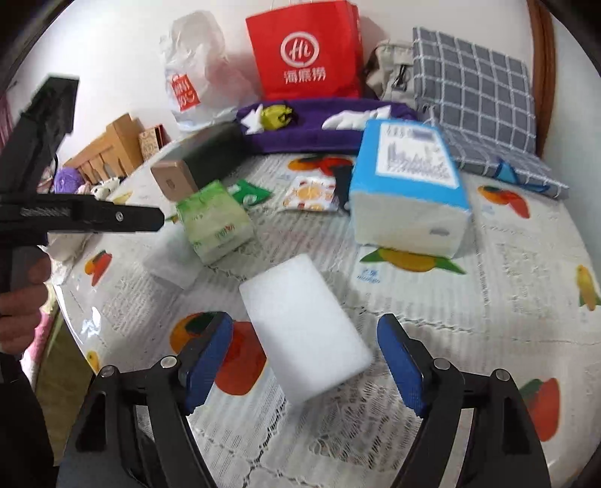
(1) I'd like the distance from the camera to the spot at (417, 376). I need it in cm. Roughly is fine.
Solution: 7cm.
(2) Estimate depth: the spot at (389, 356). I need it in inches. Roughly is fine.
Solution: 4in from the camera.
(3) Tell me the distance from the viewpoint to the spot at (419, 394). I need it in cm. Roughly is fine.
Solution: 6cm from the camera.
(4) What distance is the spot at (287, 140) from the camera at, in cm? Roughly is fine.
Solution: Approximately 29cm.
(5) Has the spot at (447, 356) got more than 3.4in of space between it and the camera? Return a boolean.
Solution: True
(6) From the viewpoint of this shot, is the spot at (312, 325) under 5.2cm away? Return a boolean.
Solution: False
